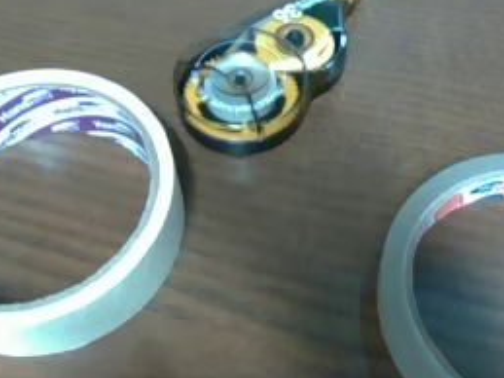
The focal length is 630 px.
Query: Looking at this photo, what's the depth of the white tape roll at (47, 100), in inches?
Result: Around 8.4 in
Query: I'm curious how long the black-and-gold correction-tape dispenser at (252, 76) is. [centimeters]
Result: Around 6.7 cm
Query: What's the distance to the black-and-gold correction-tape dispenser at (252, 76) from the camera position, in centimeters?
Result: Around 22.0 cm
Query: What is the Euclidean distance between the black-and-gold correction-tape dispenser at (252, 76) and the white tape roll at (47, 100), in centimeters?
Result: Around 7.0 cm
